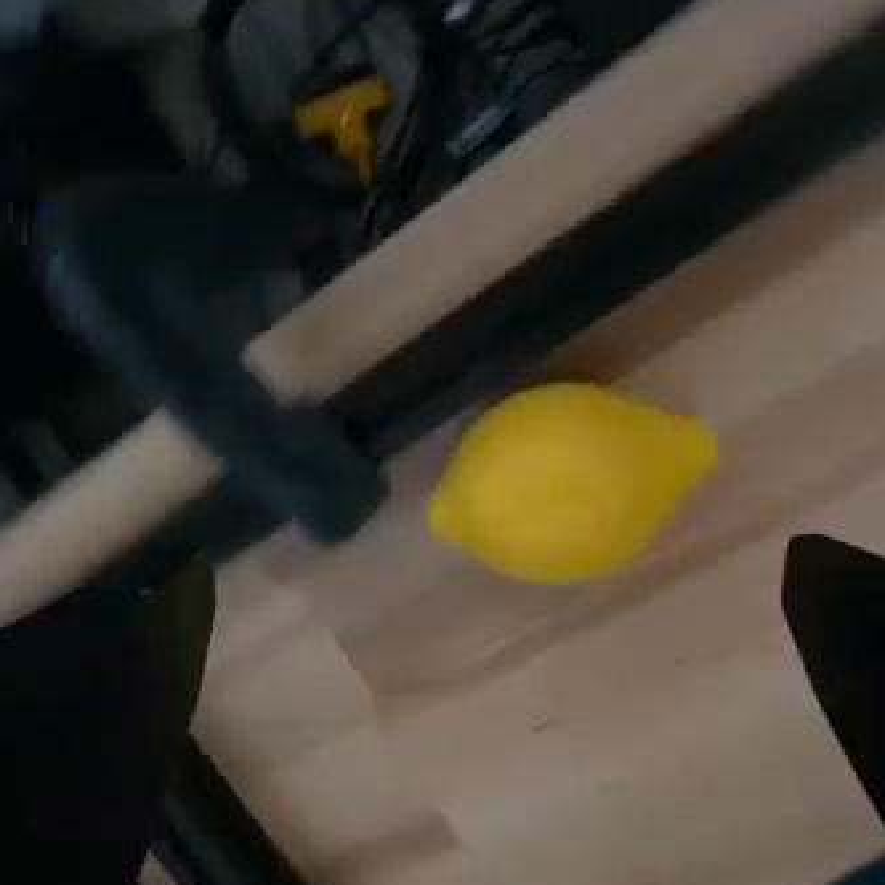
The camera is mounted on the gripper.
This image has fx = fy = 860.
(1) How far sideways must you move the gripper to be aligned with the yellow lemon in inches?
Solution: Right 0.8 inches.
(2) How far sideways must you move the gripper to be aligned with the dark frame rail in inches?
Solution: Right 1.7 inches.
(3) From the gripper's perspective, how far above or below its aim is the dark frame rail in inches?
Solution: Up 1.5 inches.
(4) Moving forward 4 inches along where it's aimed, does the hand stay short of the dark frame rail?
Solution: No.
